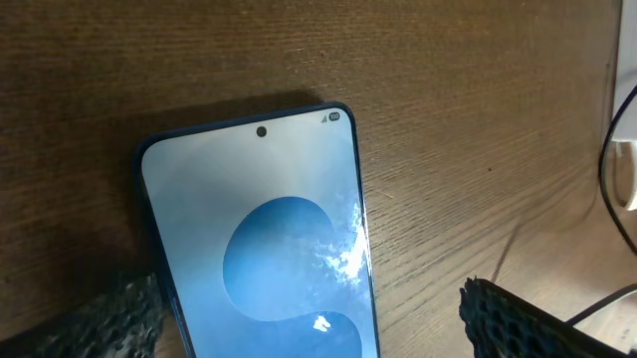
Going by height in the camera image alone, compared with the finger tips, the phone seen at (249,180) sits higher.
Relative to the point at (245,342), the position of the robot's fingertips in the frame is higher.
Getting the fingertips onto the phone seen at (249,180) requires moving 1 in left, 1 in up and 1 in forward.
